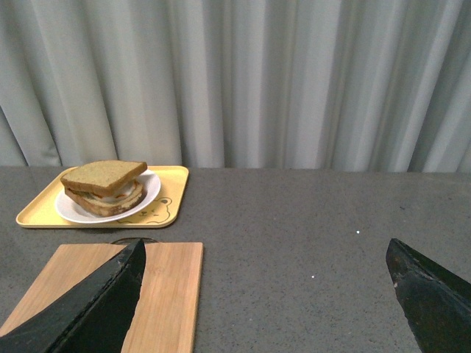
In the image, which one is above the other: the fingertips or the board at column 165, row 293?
The fingertips
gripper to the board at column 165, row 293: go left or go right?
Left
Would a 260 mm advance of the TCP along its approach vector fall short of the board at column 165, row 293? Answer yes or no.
No
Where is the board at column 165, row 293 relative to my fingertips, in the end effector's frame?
Left by 103 mm; down by 260 mm; forward by 187 mm
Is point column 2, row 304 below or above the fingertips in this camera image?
Below
